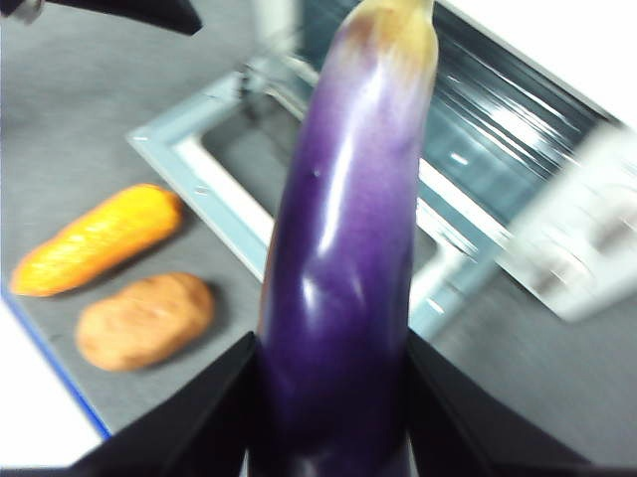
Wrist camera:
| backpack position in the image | not found |
